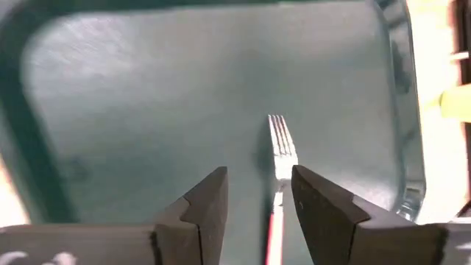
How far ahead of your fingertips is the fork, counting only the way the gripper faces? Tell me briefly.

The fork: 5.1 inches.

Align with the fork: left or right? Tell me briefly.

The fork? right.

